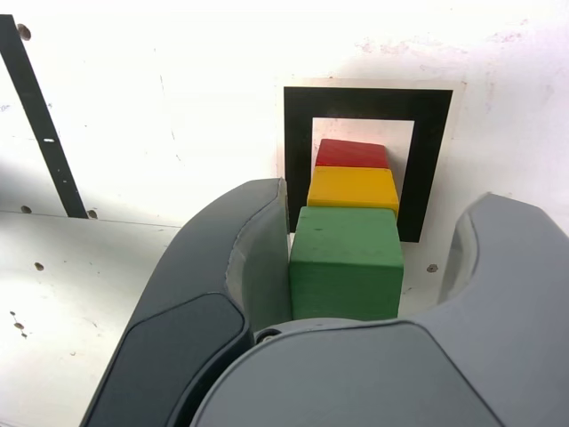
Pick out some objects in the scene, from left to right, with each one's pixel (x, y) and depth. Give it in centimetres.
yellow block: [330, 186]; 16.7 cm
red block: [331, 152]; 20.6 cm

